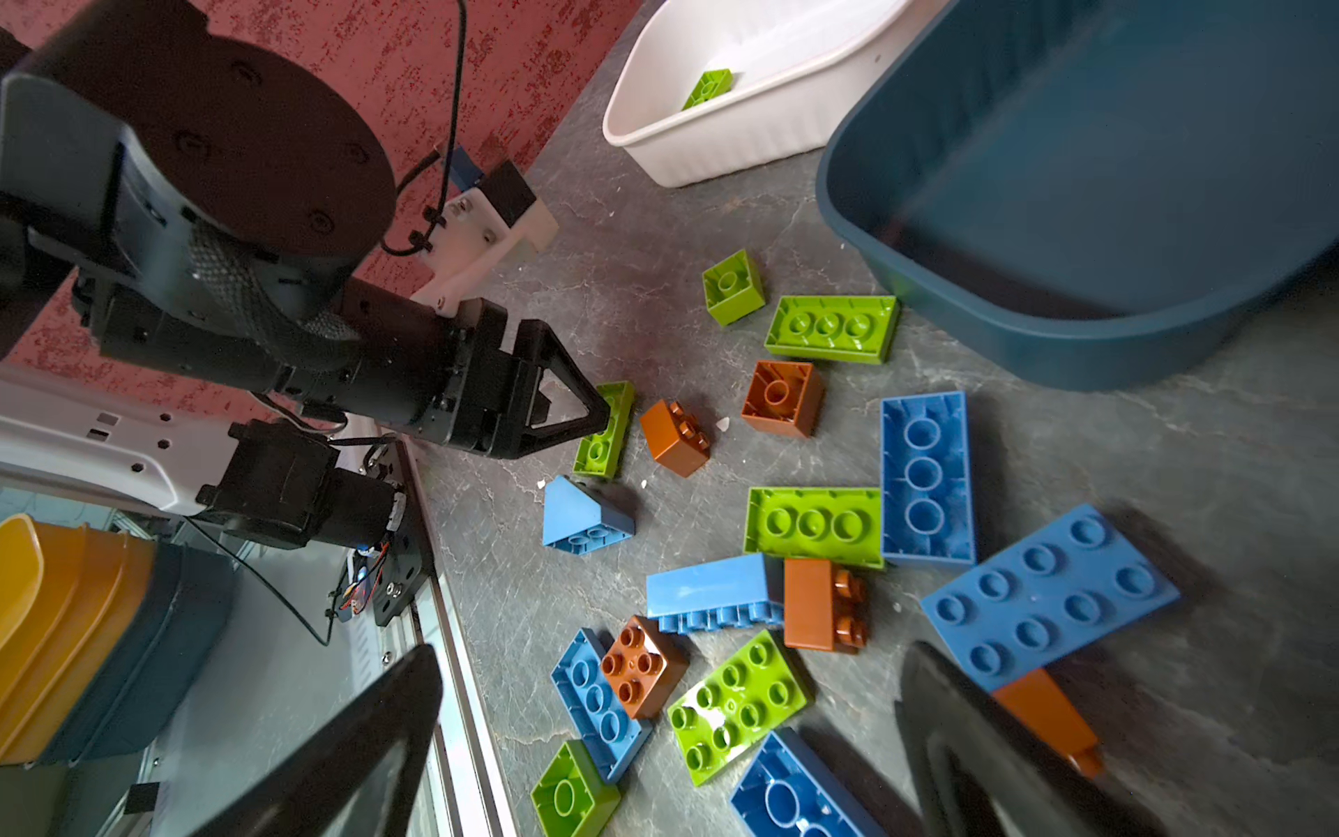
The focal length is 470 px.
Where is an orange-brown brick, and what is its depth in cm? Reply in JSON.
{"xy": [681, 448], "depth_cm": 26.1}
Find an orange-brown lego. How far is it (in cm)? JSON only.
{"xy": [644, 667], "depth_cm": 22.8}
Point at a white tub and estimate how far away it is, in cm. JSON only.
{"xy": [802, 68], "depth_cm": 25.9}
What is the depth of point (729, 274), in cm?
29.8
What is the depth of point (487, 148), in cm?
63.9
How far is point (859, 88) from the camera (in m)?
0.266
